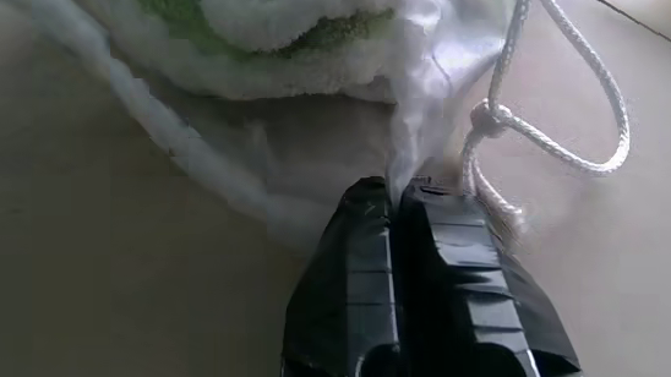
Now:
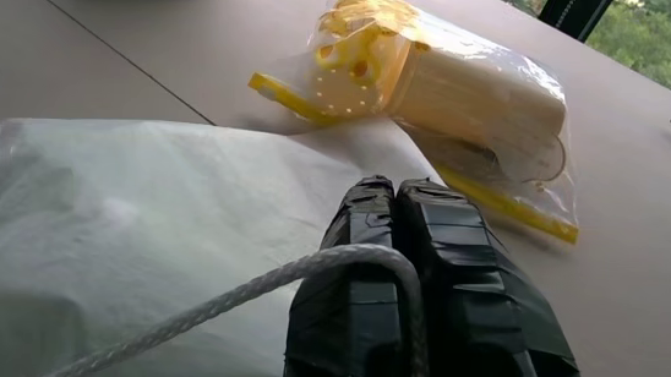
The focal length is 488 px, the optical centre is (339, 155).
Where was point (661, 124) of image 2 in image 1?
out of view
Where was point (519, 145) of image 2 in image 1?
out of view
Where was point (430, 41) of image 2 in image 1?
out of view
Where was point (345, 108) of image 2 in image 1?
out of view
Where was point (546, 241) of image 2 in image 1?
out of view
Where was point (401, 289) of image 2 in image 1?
on the gripper
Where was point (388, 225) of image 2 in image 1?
on the gripper
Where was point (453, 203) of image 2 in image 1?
on the gripper
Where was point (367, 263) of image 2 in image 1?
on the gripper
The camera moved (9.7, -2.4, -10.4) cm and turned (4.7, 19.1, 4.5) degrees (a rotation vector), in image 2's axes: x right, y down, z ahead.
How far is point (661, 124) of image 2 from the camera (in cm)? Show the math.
In image 1: out of view, so can't triangulate
Estimated depth: about 44.0 cm
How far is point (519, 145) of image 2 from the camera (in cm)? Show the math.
In image 1: out of view, so can't triangulate
Estimated depth: about 30.8 cm
